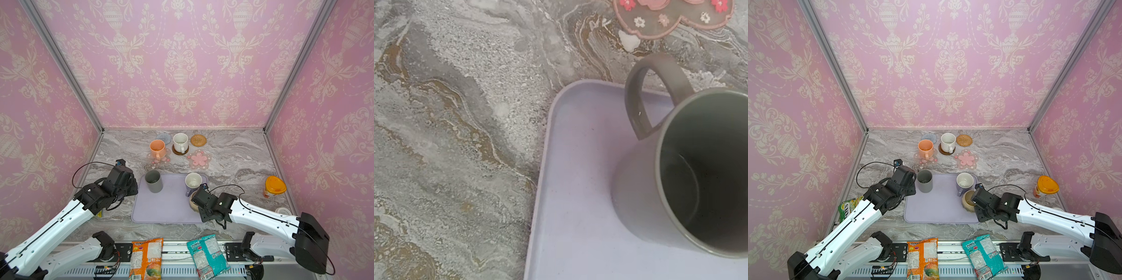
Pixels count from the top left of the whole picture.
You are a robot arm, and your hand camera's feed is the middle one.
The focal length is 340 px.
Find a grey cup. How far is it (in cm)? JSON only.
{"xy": [712, 168], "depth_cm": 25.5}
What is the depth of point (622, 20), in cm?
30.6
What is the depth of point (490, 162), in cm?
26.4
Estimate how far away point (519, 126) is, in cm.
27.4
